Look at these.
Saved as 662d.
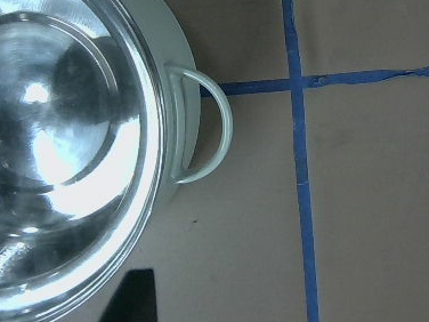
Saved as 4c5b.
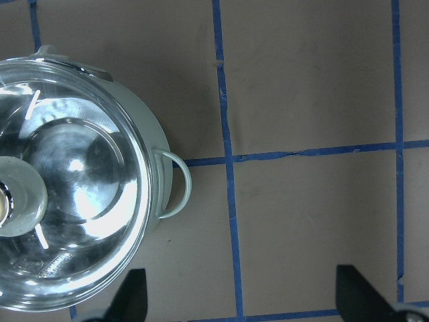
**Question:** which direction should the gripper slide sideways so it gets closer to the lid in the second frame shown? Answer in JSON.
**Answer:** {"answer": "left"}

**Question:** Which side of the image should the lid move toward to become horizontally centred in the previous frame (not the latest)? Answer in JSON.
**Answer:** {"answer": "right"}

